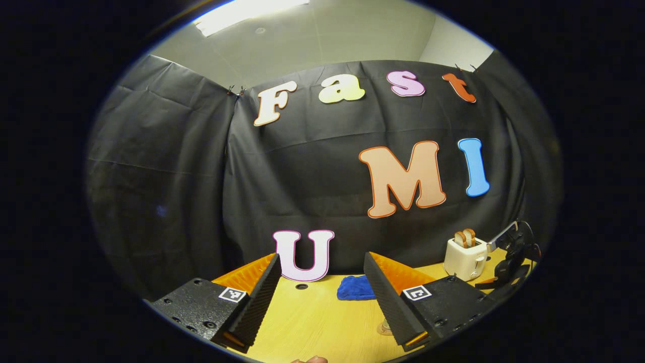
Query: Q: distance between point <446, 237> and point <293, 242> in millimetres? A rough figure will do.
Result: ~689 mm.
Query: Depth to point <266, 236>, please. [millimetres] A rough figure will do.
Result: ~723 mm.
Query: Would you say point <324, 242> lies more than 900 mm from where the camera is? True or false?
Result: False.
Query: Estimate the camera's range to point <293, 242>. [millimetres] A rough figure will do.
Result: ~664 mm.
